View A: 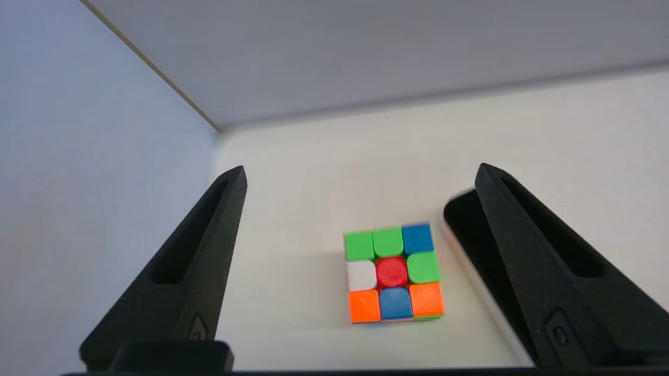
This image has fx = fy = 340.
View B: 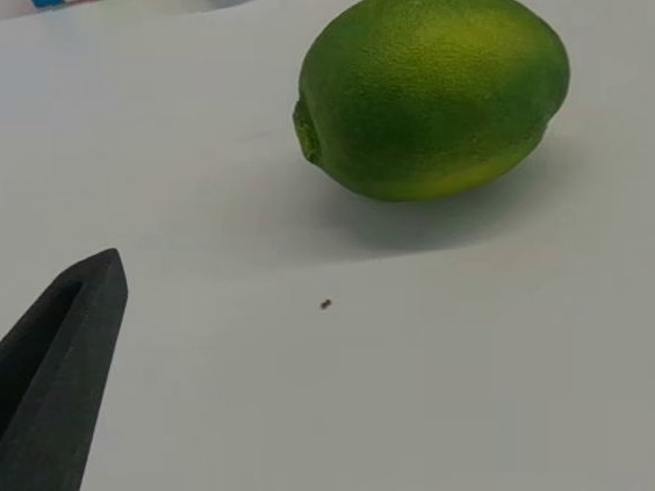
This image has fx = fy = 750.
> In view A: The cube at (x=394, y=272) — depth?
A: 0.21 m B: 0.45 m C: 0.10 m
A: 0.21 m
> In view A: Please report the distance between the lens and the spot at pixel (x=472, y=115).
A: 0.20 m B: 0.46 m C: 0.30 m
C: 0.30 m
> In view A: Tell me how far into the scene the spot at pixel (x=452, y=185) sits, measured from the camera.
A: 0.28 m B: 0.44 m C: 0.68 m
A: 0.28 m
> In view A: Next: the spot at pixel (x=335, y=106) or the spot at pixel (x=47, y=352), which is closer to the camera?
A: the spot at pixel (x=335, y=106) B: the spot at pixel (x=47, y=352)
B: the spot at pixel (x=47, y=352)
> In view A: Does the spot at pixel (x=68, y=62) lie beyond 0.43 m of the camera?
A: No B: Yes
A: No
